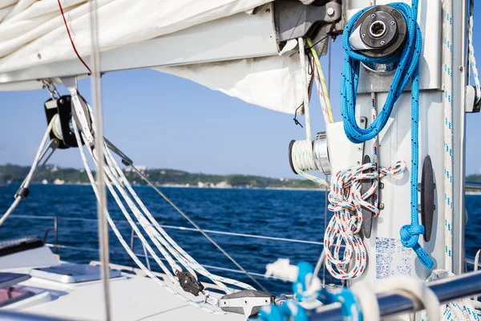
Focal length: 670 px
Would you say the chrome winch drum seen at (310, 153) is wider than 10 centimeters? yes
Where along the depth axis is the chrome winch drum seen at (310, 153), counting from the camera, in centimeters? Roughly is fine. 260 centimeters
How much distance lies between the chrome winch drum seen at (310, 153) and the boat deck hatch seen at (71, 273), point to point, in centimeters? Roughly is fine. 163 centimeters
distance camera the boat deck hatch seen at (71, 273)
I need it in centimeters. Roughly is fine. 355 centimeters
